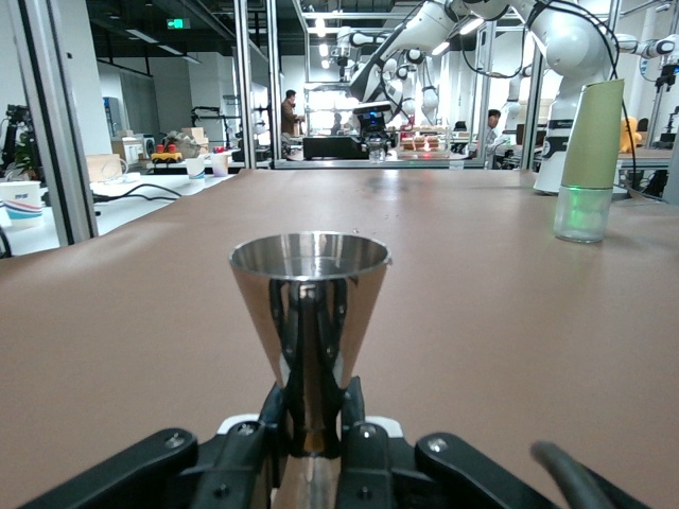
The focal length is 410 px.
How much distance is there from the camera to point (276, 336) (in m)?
0.111

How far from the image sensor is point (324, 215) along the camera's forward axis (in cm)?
85.3

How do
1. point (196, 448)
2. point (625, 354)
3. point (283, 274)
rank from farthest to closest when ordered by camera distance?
point (625, 354), point (283, 274), point (196, 448)

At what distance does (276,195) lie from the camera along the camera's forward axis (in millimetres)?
1107

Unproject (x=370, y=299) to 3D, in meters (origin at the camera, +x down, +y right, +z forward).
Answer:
(0.011, 0.008, 0.113)

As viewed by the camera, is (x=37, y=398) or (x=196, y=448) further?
(x=37, y=398)

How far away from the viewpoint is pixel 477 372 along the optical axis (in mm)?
300

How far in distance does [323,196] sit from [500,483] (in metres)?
1.015

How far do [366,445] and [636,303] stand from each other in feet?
1.382

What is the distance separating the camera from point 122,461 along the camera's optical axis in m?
0.102

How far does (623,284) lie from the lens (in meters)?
0.467

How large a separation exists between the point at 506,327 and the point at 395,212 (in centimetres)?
53.0

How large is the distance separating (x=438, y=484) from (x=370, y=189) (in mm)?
1136

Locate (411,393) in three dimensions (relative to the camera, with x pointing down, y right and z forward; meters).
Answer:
(0.091, 0.046, 0.277)

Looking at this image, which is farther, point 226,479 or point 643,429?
point 643,429

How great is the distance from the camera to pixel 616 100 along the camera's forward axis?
1.884 ft

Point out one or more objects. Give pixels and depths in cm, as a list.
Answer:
- jigger (309, 306): 10.3 cm

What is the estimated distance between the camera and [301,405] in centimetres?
12.2
